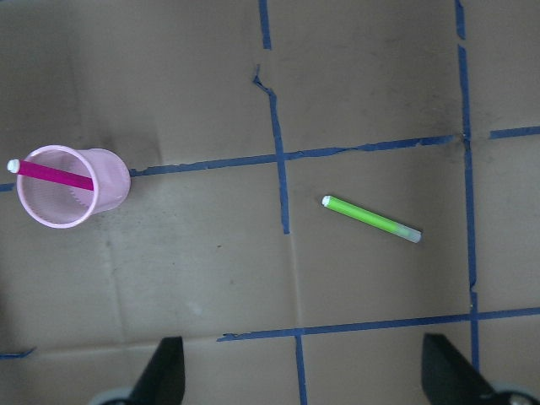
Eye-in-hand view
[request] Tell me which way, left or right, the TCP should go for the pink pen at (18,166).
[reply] left
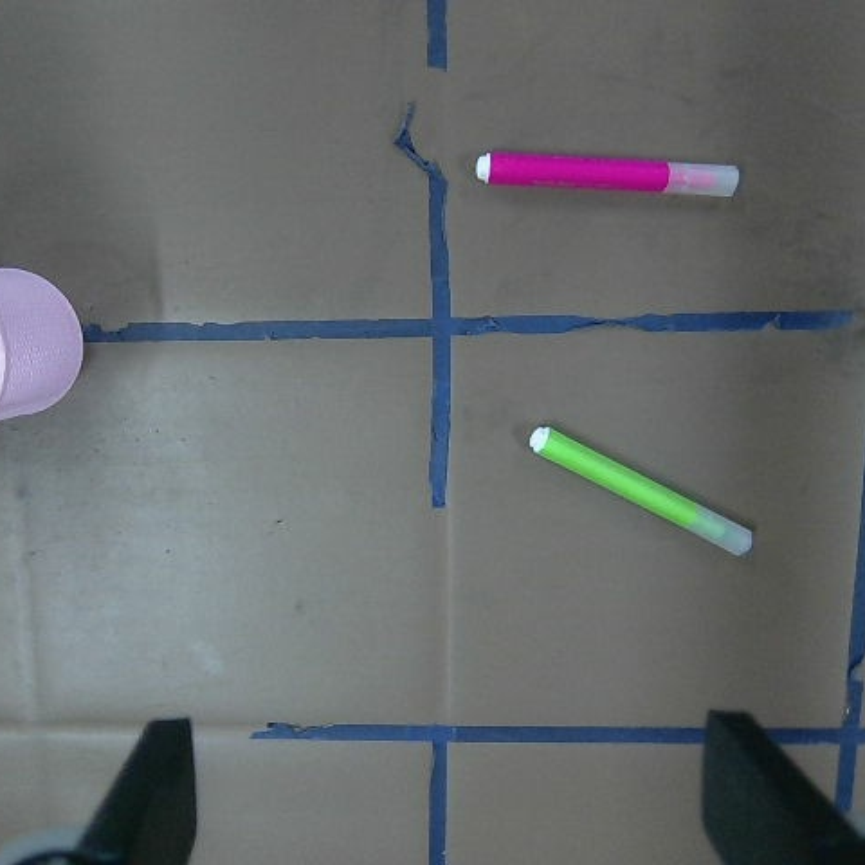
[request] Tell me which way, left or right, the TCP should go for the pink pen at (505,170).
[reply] right
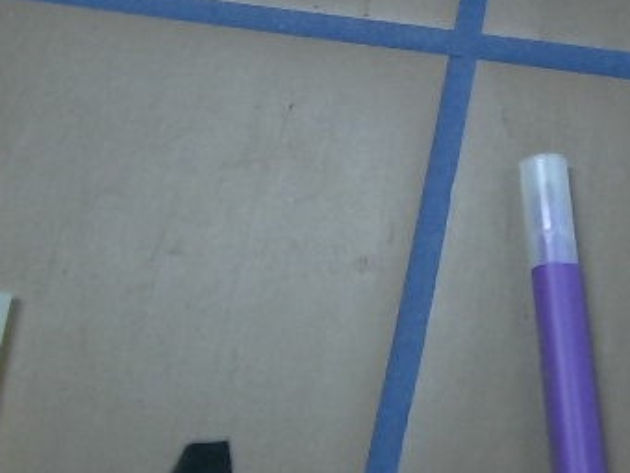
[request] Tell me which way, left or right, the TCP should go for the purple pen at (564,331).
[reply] right
